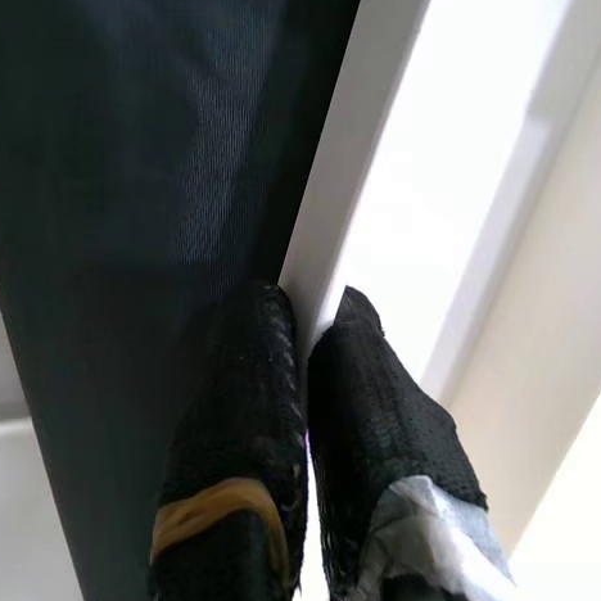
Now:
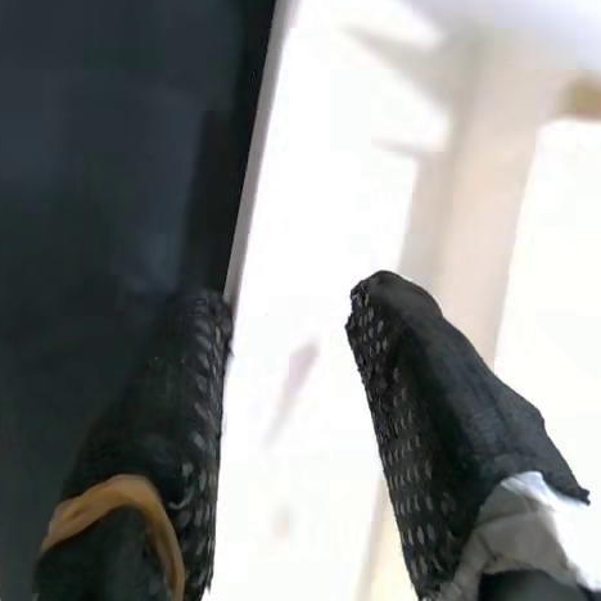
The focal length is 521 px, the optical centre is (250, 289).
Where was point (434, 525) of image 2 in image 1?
on the gripper
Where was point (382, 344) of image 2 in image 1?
on the gripper
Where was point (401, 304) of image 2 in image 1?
on the gripper
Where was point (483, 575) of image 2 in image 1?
on the gripper
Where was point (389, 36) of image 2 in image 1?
out of view
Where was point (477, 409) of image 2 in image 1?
on the gripper
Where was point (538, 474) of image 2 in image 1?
on the gripper
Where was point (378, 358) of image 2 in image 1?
on the gripper
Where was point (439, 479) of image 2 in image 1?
on the gripper
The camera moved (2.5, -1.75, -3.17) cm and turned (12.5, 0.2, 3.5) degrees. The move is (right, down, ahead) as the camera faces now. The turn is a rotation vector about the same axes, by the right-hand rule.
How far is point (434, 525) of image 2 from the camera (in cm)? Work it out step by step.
In image 1: it moves with the camera, so can't triangulate
Depth ≈ 6.2 cm
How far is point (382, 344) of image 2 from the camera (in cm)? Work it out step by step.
In image 1: it moves with the camera, so can't triangulate
Depth ≈ 8.1 cm
